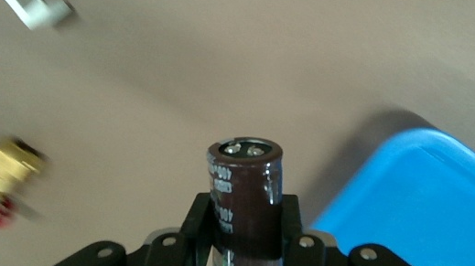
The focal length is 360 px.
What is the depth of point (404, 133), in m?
0.25
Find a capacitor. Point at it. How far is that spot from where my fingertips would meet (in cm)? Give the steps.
Where the fingertips would meet: at (246, 226), depth ≈ 16.4 cm
Capacitor: at (243, 164), depth ≈ 12.7 cm
Forward = object depth − fingertip depth = 12.7 − 16.4 = -3.7 cm
Right of the fingertips ≈ 0.2 cm
Down from the fingertips ≈ -3.7 cm
Total distance = √(forward² + right² + down²) = √((-3.7)² + 0.2² + (-3.7)²) = 5.2 cm
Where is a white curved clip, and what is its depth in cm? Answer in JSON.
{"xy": [37, 11], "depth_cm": 26.4}
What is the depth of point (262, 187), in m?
0.13
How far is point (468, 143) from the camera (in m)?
0.28
